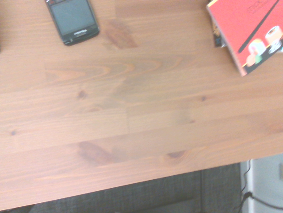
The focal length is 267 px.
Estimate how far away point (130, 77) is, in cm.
44.7
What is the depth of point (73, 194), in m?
0.450
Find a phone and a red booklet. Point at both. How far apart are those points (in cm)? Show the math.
Phone: pixel (73, 20), depth ≈ 41.0 cm
Red booklet: pixel (251, 34), depth ≈ 43.7 cm
Difference in the image plane ≈ 28.2 cm
Depth difference = 43.7 − 41.0 = 2.7 cm
Distance = √(difference in the image plane² + depth difference²) = √(28.2² + 2.7²) = 28.3 cm
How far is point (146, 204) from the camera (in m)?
1.300
